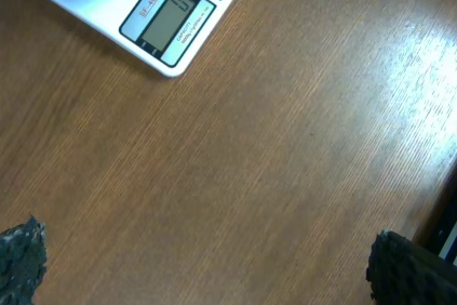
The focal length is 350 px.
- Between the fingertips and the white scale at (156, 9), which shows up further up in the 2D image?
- The white scale at (156, 9)
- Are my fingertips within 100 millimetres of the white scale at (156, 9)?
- No
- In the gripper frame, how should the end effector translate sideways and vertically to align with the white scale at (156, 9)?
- 48 millimetres to the left / 28 millimetres up
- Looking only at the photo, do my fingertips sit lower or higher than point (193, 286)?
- Higher
